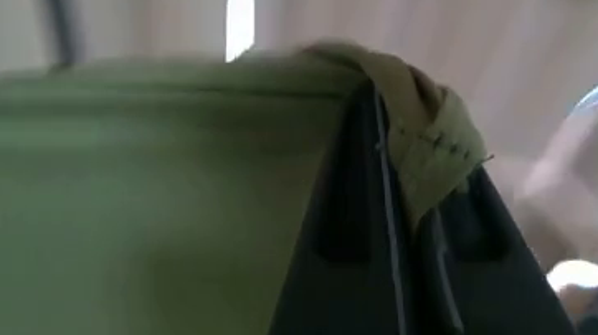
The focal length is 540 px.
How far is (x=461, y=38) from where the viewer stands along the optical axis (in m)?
0.754

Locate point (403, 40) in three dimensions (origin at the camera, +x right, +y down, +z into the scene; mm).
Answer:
(152, -183, 760)

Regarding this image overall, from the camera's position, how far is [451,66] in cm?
79.6

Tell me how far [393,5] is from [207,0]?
0.245m

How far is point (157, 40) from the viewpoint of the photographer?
2.636ft

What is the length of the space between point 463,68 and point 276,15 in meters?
0.289

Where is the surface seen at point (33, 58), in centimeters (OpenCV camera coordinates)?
(-36.5, -15.3, 78.0)

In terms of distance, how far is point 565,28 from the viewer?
754mm

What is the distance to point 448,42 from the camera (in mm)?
764

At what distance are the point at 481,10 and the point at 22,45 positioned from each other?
2.063 ft

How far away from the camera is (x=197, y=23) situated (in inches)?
29.00

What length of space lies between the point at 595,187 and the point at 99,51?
3.025 feet

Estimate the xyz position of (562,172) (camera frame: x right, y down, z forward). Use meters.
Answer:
(0.499, 0.010, 0.986)

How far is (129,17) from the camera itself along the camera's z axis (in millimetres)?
765

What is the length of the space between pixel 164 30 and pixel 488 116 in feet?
1.735

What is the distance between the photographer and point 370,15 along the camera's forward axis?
714mm

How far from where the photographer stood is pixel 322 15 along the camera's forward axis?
738 millimetres
